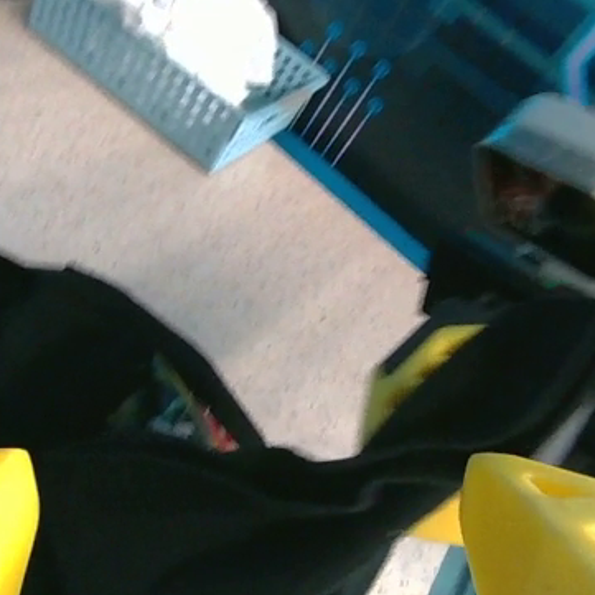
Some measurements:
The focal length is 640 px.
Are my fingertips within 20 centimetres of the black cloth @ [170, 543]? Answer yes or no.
Yes
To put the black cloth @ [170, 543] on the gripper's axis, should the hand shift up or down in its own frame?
Down
